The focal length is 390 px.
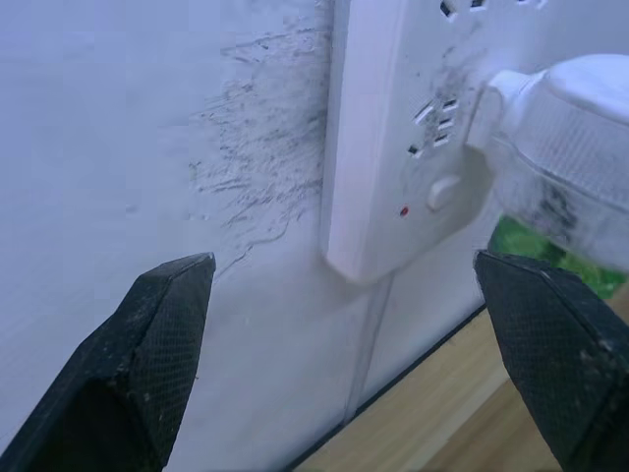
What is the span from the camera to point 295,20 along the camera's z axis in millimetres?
113

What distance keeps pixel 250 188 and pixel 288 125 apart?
0.026m

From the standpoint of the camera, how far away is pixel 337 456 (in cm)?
28.8

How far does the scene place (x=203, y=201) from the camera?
131 mm

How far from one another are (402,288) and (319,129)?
0.148 meters

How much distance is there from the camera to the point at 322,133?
0.142 metres

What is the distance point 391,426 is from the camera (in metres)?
0.308

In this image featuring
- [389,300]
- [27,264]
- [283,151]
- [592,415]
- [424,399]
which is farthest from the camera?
[424,399]

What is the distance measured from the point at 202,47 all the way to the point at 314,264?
10.5cm

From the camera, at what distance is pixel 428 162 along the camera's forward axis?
0.467 ft

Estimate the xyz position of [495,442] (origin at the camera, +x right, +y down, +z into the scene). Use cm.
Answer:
(14.4, 16.3, 30.2)

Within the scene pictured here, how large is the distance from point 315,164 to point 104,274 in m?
0.082

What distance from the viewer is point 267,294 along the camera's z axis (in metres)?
0.175

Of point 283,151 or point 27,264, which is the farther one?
point 283,151

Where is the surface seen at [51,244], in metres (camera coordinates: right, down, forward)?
(-0.073, 0.003, 0.109)

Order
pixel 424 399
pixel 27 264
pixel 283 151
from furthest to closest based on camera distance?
1. pixel 424 399
2. pixel 283 151
3. pixel 27 264

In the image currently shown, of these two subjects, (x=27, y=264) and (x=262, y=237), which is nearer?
(x=27, y=264)

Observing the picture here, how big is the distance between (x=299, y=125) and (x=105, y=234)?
7.1 cm

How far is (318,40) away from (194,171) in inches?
2.22

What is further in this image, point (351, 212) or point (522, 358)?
point (351, 212)

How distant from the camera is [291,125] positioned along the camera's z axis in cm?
13.3

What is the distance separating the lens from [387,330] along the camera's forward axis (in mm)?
289

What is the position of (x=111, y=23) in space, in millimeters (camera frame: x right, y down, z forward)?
(-46, -49, 89)
